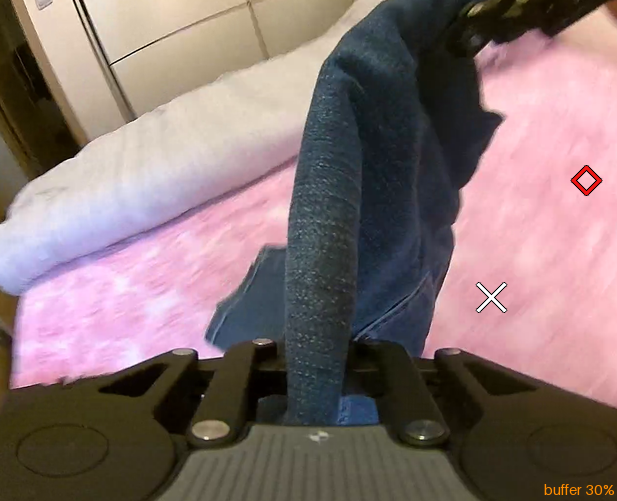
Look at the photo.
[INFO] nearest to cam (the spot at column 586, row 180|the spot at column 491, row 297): spot at column 491, row 297
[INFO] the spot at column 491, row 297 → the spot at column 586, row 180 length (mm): 303
